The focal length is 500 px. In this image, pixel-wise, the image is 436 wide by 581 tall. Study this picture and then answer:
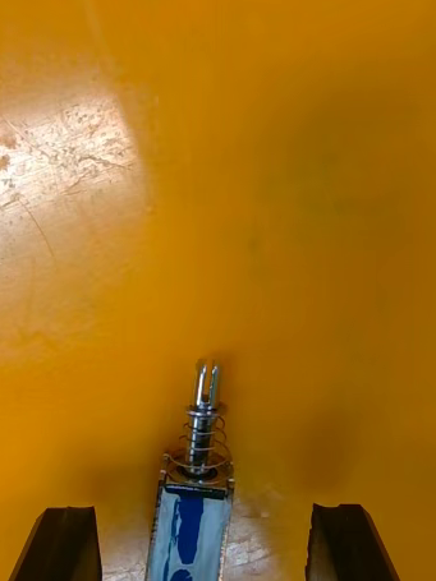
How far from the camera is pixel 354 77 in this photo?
9.8 cm

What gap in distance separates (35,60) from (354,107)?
6.3cm

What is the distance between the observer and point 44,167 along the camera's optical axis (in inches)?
3.89

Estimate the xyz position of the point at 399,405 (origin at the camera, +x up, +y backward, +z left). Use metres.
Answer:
(-0.025, -0.112, -0.040)

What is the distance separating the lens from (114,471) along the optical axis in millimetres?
112

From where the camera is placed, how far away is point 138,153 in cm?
9.9

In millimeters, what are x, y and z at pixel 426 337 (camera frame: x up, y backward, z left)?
(-10, -109, -45)

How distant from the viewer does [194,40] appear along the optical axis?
0.095 metres

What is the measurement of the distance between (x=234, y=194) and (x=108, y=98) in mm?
31

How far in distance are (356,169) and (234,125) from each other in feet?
0.085

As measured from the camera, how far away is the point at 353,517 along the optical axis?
0.308 feet

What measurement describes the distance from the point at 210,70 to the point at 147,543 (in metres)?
0.104

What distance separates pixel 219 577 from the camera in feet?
0.333

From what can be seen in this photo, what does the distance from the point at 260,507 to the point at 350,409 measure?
3.1 centimetres

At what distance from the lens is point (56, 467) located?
111mm

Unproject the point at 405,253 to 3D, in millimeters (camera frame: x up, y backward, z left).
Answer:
(8, -105, -39)

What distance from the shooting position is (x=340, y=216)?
0.103 m
